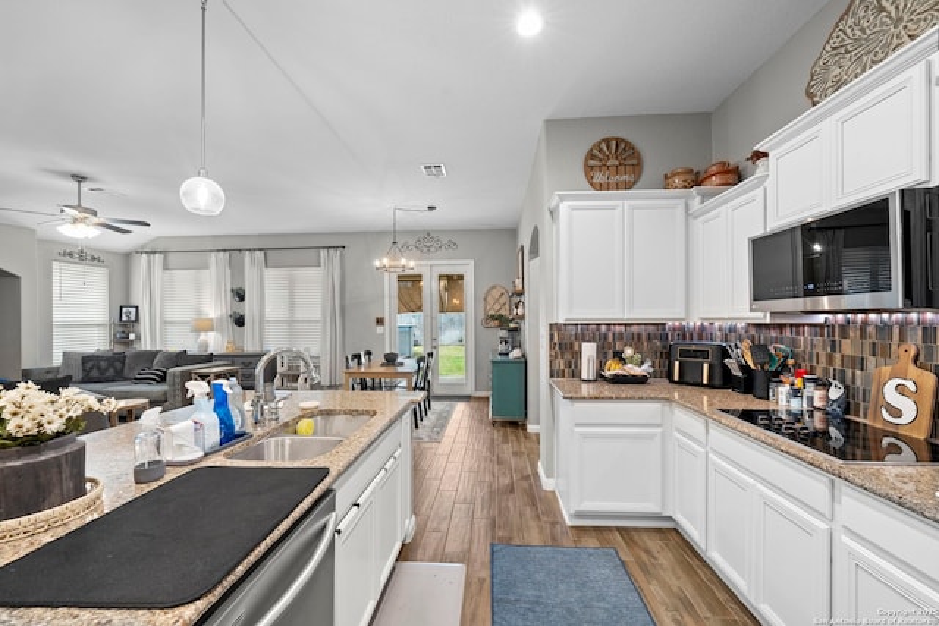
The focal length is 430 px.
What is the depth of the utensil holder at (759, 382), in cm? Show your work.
Opposite edges: (761, 369), (760, 399)
Physical size ~ 16.8 cm
Size in pixels = sqrt((761 - 760)**2 + (399 - 369)**2) = 30 px
Depth = focal length * physical size / size in pixels = 430 * 16.8 / 30 = 240.8 cm
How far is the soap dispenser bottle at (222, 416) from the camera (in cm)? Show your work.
Opposite edges: (217, 379), (228, 443)
Physical size ~ 24.6 cm
Size in pixels = sqrt((228 - 217)**2 + (443 - 379)**2) = 65 px
Depth = focal length * physical size / size in pixels = 430 * 24.6 / 65 = 162.7 cm
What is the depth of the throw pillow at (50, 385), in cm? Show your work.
Opposite edges: (34, 382), (71, 377)
Physical size ~ 35.9 cm
Size in pixels = sqrt((71 - 34)**2 + (382 - 377)**2) = 37 px
Depth = focal length * physical size / size in pixels = 430 * 35.9 / 37 = 417.2 cm
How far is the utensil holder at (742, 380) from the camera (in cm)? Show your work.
Opposite edges: (742, 364), (742, 393)
Physical size ~ 17.9 cm
Size in pixels = 393 - 364 = 29 px
Depth = focal length * physical size / size in pixels = 430 * 17.9 / 29 = 265.4 cm
